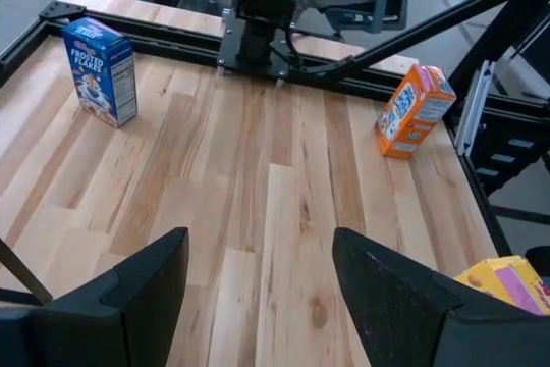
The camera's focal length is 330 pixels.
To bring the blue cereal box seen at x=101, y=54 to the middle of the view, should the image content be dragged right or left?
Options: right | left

right

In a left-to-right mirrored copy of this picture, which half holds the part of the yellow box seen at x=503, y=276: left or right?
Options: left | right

left

